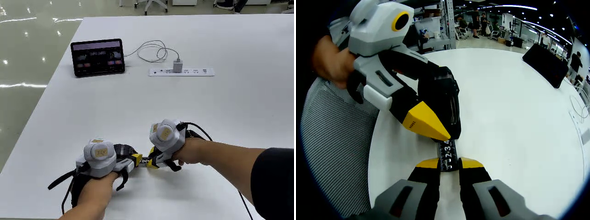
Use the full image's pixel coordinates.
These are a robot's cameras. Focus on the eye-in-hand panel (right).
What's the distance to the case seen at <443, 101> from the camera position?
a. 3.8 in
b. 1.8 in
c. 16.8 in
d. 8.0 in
a.
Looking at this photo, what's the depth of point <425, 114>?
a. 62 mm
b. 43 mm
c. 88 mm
c.
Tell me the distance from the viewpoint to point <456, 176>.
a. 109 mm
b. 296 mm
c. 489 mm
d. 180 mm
a.
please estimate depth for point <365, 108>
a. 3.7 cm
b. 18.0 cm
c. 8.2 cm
b.
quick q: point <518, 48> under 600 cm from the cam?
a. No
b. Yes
b.
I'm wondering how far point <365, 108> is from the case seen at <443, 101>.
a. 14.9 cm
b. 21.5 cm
b.
